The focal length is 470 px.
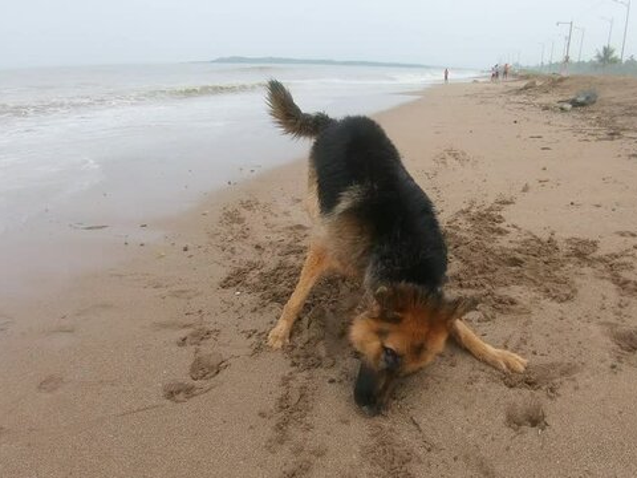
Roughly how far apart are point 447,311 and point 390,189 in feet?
3.87

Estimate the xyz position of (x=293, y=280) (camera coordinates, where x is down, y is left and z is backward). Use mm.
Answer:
(415, 237, -4746)

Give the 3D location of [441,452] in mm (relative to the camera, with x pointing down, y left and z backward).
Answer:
(1217, -703, -2663)

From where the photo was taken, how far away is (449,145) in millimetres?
10652

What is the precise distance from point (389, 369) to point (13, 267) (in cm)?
418

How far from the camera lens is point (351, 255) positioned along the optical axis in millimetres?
3605

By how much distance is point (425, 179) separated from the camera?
25.8 feet

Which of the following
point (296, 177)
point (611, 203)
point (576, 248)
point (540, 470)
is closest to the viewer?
point (540, 470)

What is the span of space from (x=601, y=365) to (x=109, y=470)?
10.4 ft

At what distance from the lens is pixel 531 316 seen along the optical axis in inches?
152

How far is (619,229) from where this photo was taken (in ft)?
17.3

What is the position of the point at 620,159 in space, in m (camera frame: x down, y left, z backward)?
(-1.42, -5.44, -8.14)

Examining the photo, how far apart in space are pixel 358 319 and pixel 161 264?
9.36 feet

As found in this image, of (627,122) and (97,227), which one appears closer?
(97,227)

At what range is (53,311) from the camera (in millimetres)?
4271

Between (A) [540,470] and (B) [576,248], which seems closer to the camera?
(A) [540,470]

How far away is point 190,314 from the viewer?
13.8 feet

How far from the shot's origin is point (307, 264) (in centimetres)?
401

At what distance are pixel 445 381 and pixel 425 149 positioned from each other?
25.6ft

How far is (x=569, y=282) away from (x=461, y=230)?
1576 mm

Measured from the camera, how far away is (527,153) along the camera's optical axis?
9.22m

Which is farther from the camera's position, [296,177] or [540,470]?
[296,177]

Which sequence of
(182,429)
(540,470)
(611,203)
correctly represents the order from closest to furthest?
(540,470), (182,429), (611,203)
